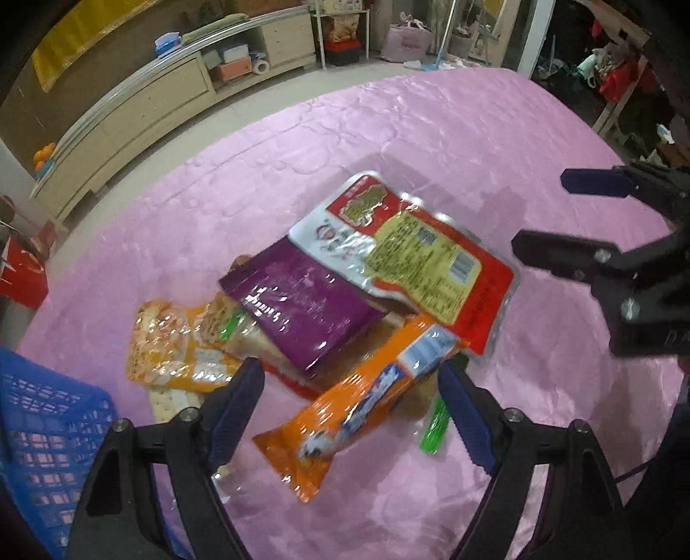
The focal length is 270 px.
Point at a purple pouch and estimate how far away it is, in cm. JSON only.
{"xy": [305, 308], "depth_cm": 13.1}
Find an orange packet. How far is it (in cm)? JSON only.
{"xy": [300, 449], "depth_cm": 8.6}
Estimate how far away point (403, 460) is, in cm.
12.4
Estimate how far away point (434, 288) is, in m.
0.154
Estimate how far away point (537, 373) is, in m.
0.136
